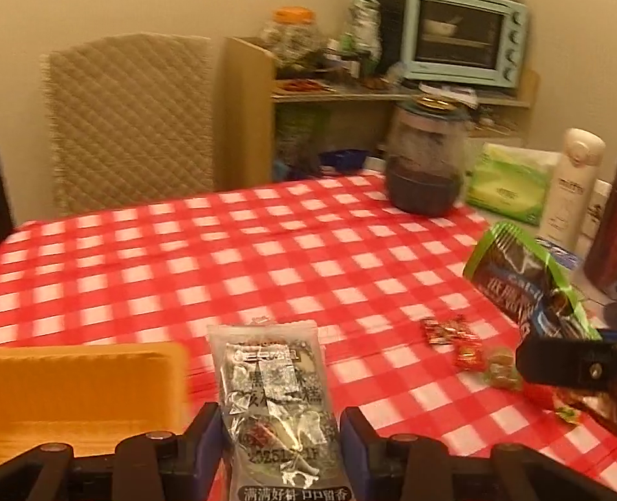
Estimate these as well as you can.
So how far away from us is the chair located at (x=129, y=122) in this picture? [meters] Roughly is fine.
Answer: About 1.16 m.
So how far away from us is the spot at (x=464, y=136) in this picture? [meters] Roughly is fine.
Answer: About 0.68 m.
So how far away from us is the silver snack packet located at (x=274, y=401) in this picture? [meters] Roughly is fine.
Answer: About 0.15 m.
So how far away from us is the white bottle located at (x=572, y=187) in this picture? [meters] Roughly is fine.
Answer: About 0.62 m.
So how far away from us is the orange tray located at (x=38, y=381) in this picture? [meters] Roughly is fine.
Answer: About 0.34 m.
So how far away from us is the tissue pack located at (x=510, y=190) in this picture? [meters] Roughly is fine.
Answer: About 0.75 m.
